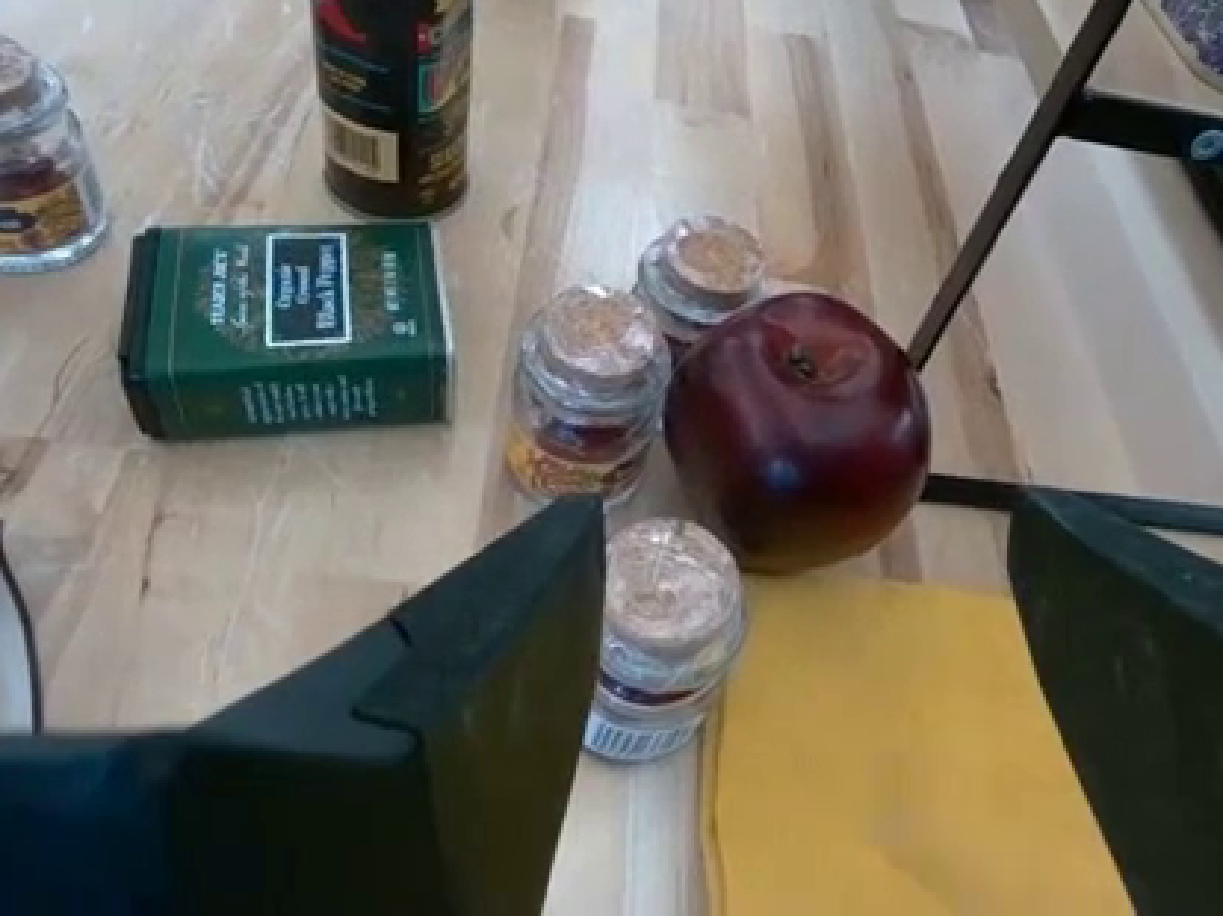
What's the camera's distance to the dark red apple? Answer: Depth: 22.6 centimetres.
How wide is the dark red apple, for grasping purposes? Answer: About 6.4 centimetres across.
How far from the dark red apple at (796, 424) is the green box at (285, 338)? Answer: Just about 13.6 centimetres.
